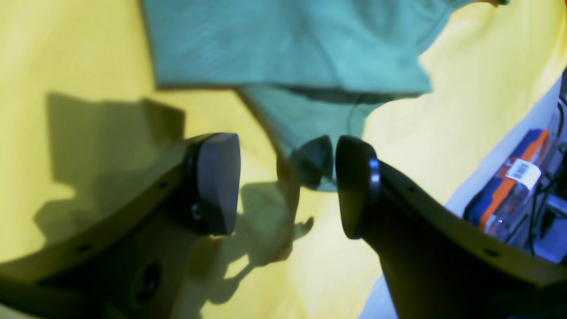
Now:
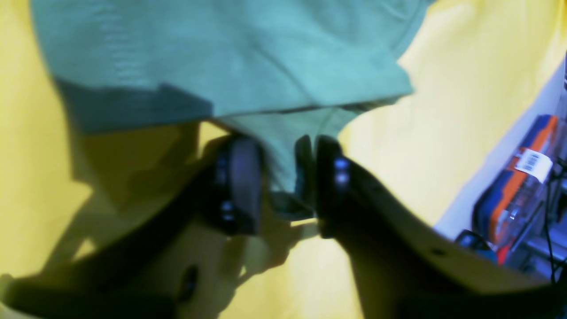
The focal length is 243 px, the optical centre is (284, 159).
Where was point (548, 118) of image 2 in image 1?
[539, 132]
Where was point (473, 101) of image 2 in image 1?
[475, 103]
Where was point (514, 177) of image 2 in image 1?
[503, 183]
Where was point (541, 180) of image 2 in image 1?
[529, 188]
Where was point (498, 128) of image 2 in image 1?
[494, 135]
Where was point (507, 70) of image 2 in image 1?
[507, 79]
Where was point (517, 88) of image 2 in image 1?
[514, 99]
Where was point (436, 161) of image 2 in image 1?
[436, 157]
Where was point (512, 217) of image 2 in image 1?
[499, 222]
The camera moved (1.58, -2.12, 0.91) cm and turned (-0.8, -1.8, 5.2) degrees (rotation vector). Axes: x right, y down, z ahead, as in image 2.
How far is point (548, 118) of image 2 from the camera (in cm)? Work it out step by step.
Match in image 1: (539, 132)
Lens distortion: too large to triangulate
Depth: about 33.2 cm
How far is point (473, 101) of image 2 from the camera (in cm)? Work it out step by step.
Match in image 1: (475, 103)
Lens distortion: small
With the camera's turn undone = (475, 103) rotated by (0.8, 1.8, -5.2) degrees = (482, 80)
Disparity in y = 80 - 101 = -21 px
Pixels from centre = 80 - 159 = -79 px
Depth = (focal length * move down - pixels from centre * move ahead) / disparity = (243 * (-2.12) - (-79) * 0.91) / (-21) = (-515.16 - (-71.89)) / (-21) = -443.27 / (-21) = 21.1 cm
